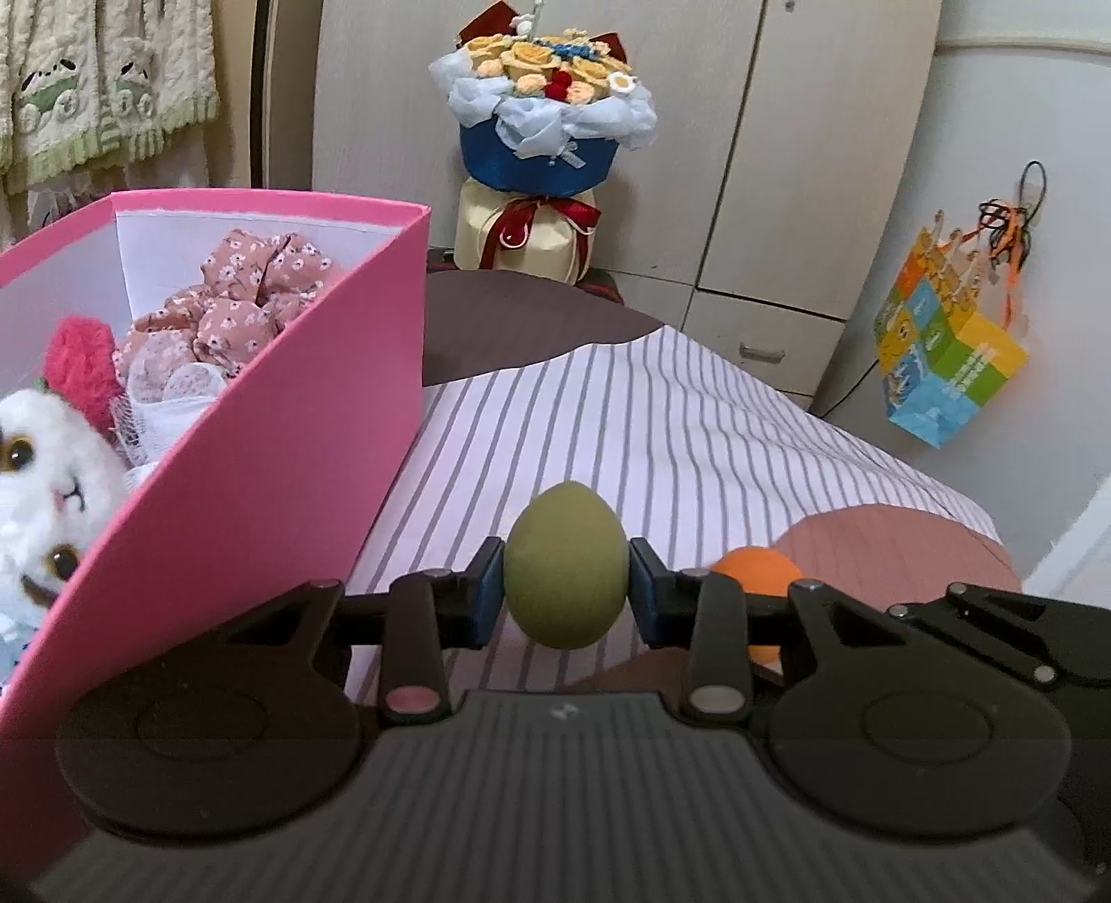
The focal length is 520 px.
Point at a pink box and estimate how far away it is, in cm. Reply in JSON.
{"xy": [271, 493], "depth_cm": 10.9}
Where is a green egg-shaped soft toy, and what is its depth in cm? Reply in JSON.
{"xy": [564, 547], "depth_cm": 12.9}
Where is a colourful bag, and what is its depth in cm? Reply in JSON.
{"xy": [946, 355], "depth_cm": 49.2}
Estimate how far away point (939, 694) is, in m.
0.051
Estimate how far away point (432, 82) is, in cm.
66.9
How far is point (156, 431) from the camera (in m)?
0.119
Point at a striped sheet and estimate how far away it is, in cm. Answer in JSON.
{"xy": [700, 456], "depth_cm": 26.8}
